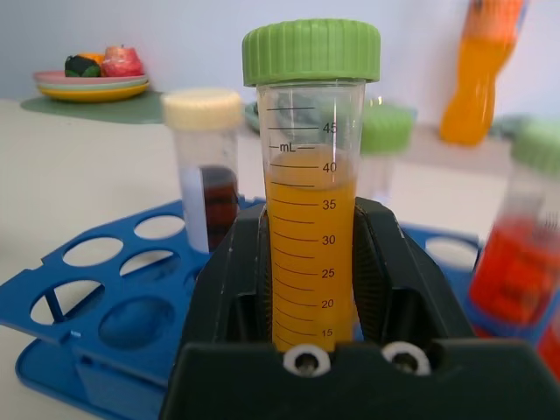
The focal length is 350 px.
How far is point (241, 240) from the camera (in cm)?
8.2
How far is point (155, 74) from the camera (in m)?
0.708
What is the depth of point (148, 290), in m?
0.146
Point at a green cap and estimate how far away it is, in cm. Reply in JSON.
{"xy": [313, 48], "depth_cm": 7.2}
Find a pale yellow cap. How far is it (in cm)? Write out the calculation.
Pixel: (195, 108)
Endpoints: (164, 109), (241, 109)
Span in the image = 241 - 164 = 77 px
Actual span ~ 3.2 cm
Distance from the camera = focal length * actual span / span in the image = 350 * 3.2 / 77 = 14.5 cm
